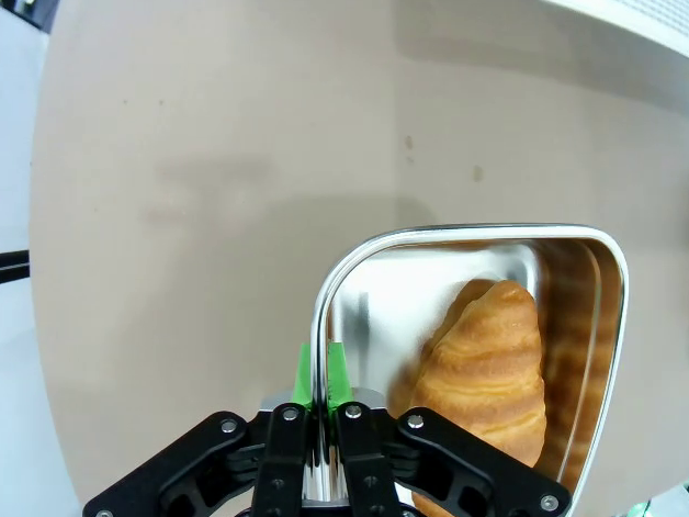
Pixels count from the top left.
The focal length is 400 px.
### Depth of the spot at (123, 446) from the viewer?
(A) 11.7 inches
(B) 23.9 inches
(A) 11.7 inches

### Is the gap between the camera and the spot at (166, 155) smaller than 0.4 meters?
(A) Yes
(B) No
(A) Yes

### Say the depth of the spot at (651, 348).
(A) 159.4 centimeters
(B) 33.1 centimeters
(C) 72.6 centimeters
(B) 33.1 centimeters

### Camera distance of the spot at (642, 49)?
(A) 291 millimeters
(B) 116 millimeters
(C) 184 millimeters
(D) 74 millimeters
(A) 291 millimeters

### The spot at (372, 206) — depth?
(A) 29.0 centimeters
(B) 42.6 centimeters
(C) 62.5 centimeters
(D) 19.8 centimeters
(A) 29.0 centimeters

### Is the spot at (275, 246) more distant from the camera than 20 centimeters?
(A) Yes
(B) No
(A) Yes

